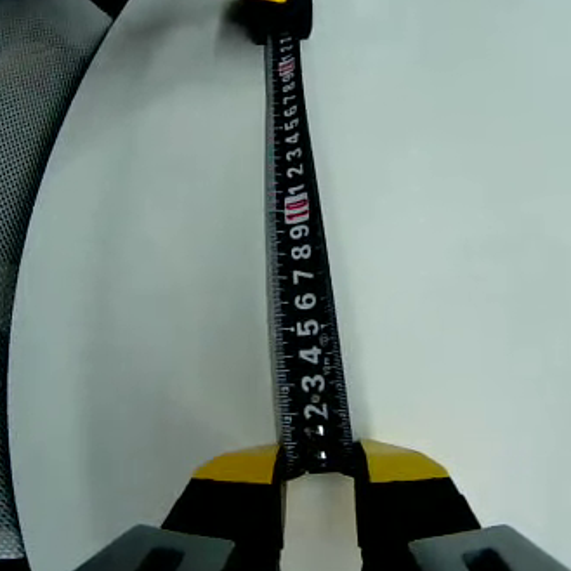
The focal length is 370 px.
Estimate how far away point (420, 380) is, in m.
0.13
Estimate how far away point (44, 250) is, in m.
0.17
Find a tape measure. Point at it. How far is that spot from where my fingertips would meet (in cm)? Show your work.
Where the fingertips would meet: at (320, 440), depth ≈ 12.5 cm
Tape measure: at (315, 417), depth ≈ 11.4 cm
Ahead = object depth − fingertip depth = 11.4 − 12.5 = -1.1 cm
Right of the fingertips ≈ -0.2 cm
Down from the fingertips ≈ -1.4 cm
Distance = √(ahead² + right² + down²) = √((-1.1)² + (-0.2)² + (-1.4)²) = 1.8 cm
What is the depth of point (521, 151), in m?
0.17
